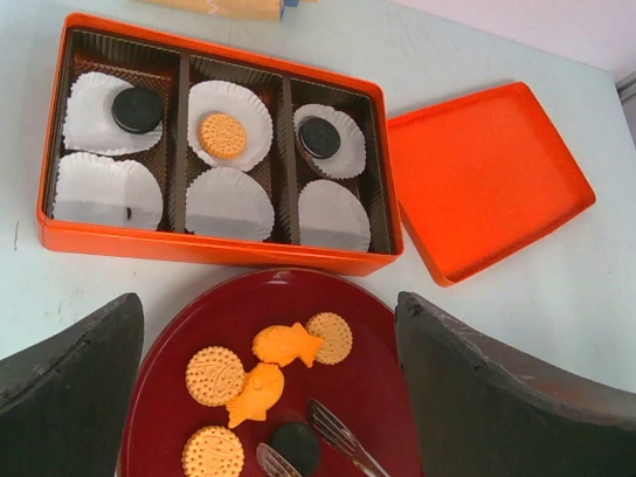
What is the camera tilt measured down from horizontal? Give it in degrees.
56
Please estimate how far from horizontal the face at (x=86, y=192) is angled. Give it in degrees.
14
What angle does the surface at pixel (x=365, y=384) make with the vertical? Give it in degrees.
89
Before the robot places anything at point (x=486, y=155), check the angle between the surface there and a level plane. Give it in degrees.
1
